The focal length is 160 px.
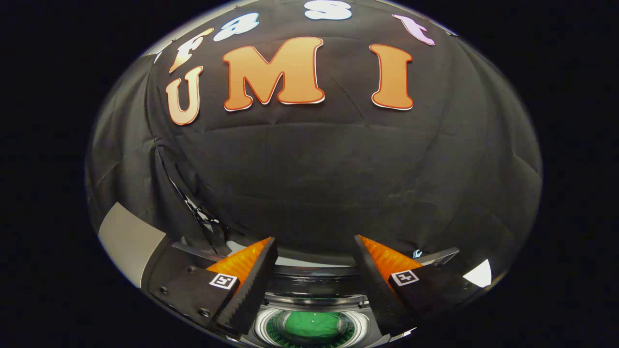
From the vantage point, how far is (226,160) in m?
0.660

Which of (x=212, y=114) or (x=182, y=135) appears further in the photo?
(x=182, y=135)

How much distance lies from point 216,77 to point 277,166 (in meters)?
0.543

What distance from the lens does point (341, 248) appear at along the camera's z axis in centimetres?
92.0

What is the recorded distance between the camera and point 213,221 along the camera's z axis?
1109 mm

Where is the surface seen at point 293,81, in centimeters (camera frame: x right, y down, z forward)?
(-6.7, -38.8, 44.1)

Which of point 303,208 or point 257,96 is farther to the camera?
point 303,208

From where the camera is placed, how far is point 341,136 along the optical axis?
54.3 centimetres

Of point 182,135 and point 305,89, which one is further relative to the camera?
point 182,135

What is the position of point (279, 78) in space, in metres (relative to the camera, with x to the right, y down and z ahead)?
(-0.119, -0.409, 0.435)

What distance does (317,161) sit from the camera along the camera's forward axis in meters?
0.610

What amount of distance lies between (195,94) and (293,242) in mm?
1115

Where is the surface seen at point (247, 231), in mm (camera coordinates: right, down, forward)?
(-469, 420, 1011)

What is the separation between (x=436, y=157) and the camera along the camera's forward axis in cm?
52.9

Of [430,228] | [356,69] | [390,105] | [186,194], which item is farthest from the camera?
[186,194]

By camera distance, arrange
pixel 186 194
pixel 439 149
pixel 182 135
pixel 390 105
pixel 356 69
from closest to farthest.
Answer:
pixel 356 69, pixel 390 105, pixel 439 149, pixel 182 135, pixel 186 194

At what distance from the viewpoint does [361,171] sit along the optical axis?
2.004ft

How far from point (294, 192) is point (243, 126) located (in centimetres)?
39.2

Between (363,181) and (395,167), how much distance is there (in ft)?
0.493

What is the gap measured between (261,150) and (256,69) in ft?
1.243

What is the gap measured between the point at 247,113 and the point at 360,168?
0.507 m

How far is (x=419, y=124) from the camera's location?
47.5 cm

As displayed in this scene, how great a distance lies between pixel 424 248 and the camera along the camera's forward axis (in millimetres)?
806
